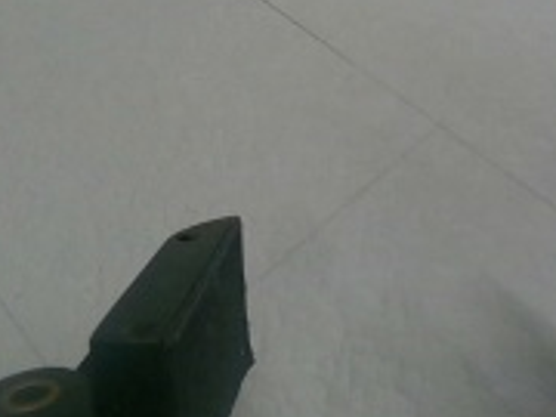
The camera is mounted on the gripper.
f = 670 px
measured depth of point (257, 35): 0.172m
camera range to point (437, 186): 0.139m
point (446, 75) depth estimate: 0.155m
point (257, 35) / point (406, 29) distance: 0.037m
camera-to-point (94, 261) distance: 0.144m
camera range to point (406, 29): 0.165m
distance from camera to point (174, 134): 0.159m
